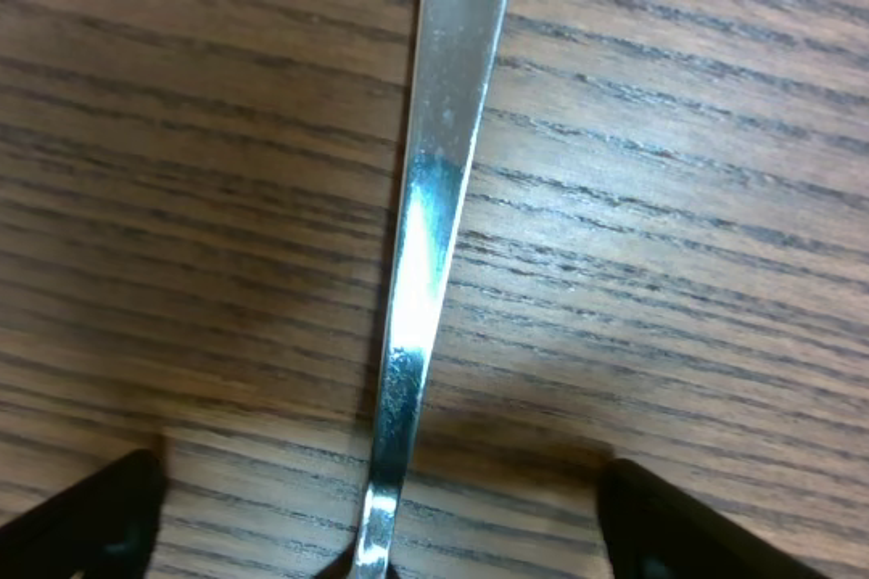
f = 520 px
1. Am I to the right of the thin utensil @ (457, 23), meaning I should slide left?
no
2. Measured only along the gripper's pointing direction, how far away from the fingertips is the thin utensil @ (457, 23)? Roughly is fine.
Looking down the gripper's axis, the fingertips are behind the thin utensil @ (457, 23) by 2 cm.
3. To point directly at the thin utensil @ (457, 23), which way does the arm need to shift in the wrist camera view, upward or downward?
In the gripper's camera frame, the direction toward the thin utensil @ (457, 23) is up.
